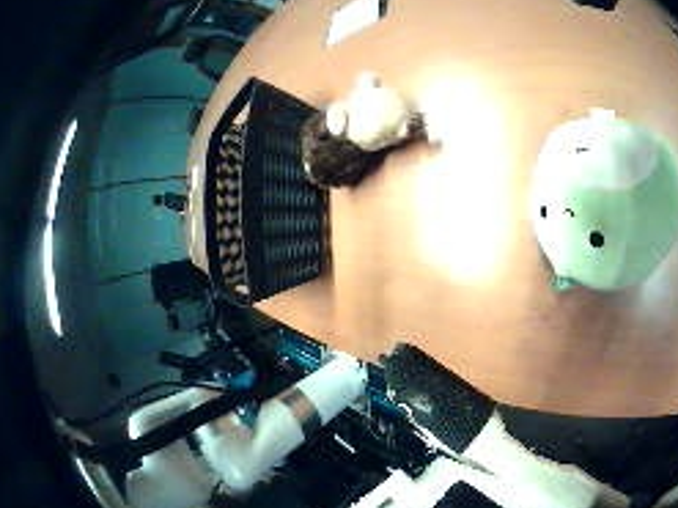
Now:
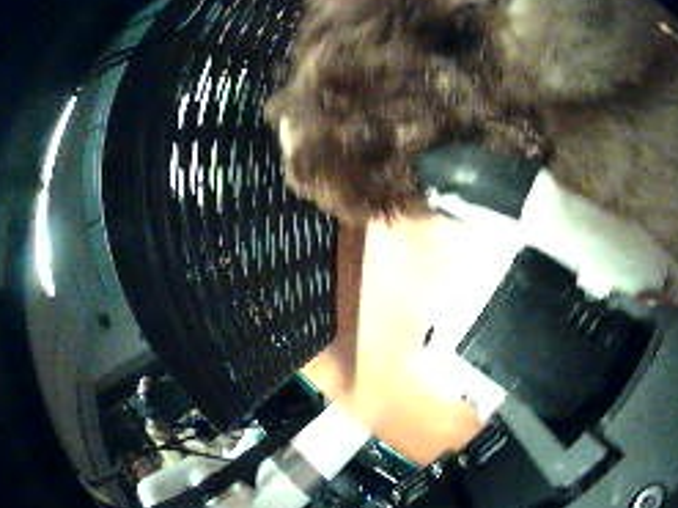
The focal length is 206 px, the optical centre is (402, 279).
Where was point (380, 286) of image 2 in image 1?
[339, 215]
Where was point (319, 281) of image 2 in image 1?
[311, 221]
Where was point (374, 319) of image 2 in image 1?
[339, 236]
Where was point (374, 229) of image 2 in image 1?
[333, 190]
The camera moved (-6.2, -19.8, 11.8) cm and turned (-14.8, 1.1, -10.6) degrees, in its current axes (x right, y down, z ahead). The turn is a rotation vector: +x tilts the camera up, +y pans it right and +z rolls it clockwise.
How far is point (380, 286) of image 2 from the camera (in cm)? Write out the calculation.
In image 1: (339, 215)
Lens distortion: small
Without the rotation = (339, 215) rotated by (14.8, -1.1, 10.6) degrees = (346, 136)
Disparity in y = 136 - 286 = -150 px
Pixels from centre = 136 - 279 = -143 px
Depth = (focal length · move down - pixels from centre · move ahead) / disparity = (206 · (-19.8) - (-143) · 11.8) / (-150) = (-4078.8 - (-1687.4)) / (-150) = -2391.4 / (-150) = 15.9 cm
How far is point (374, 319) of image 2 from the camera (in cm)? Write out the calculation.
In image 1: (339, 236)
Lens distortion: small
Without the rotation = (339, 236) rotated by (14.8, -1.1, 10.6) degrees = (343, 163)
Disparity in y = 163 - 319 = -156 px
Pixels from centre = 163 - 279 = -116 px
Depth = (focal length · move down - pixels from centre · move ahead) / disparity = (206 · (-19.8) - (-116) · 11.8) / (-156) = (-4078.8 - (-1368.8)) / (-156) = -2710 / (-156) = 17.4 cm
